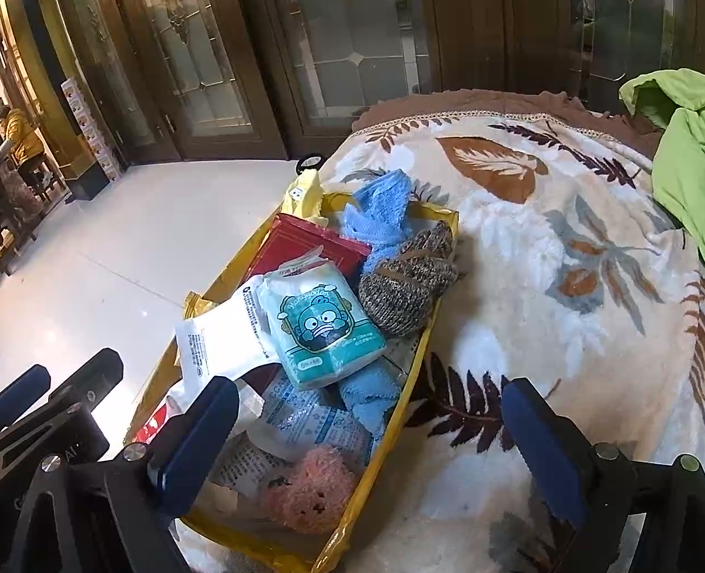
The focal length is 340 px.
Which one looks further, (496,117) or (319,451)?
(496,117)

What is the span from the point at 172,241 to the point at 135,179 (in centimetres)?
106.8

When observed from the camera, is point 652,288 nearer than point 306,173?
Yes

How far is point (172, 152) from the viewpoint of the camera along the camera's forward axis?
174.6 cm

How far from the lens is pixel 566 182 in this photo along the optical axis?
325 millimetres

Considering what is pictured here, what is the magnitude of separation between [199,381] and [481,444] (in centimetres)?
18.7

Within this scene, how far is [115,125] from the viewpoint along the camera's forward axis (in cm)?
178.9

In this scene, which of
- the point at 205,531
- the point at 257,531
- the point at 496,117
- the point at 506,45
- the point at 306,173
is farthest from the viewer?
the point at 506,45

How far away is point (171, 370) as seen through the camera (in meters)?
0.252

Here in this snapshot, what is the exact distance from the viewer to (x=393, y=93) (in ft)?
3.309

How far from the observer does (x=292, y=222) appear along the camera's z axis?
10.70 inches

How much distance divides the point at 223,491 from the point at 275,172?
1338mm

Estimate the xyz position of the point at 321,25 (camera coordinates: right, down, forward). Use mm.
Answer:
(-115, -866, 894)

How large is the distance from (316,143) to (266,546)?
1368 mm

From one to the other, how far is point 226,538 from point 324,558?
6.4cm

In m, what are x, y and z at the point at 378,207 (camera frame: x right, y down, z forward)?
(0.021, -0.063, 0.271)

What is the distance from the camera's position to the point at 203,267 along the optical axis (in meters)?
1.052

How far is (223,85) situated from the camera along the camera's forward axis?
1221mm

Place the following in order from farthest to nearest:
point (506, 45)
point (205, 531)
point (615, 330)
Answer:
point (506, 45)
point (615, 330)
point (205, 531)

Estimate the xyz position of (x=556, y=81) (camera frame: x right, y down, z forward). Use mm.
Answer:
(572, -585, 715)

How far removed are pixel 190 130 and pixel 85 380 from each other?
183.8cm

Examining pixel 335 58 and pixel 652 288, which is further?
pixel 335 58

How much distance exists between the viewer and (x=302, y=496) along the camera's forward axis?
0.531 feet
